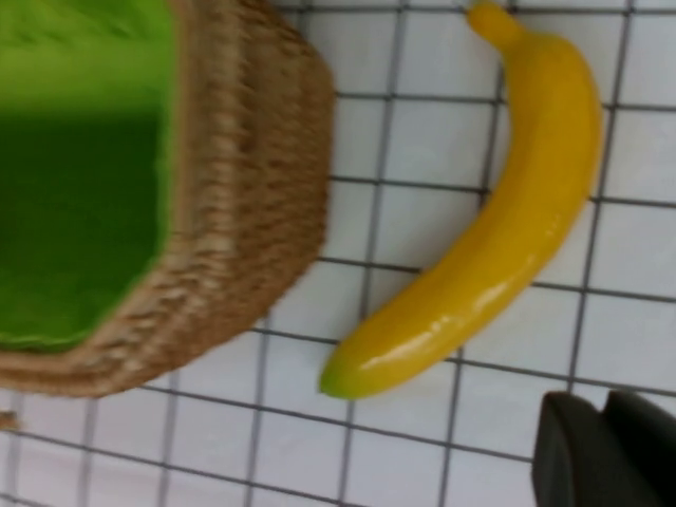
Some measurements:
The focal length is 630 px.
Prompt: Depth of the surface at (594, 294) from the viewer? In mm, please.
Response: 298 millimeters

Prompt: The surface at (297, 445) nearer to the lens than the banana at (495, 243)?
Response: No

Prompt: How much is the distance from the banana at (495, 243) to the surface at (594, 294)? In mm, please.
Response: 58 millimeters

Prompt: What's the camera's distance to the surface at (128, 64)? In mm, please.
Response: 354 millimeters

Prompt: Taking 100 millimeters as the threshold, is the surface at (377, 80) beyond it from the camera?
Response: Yes

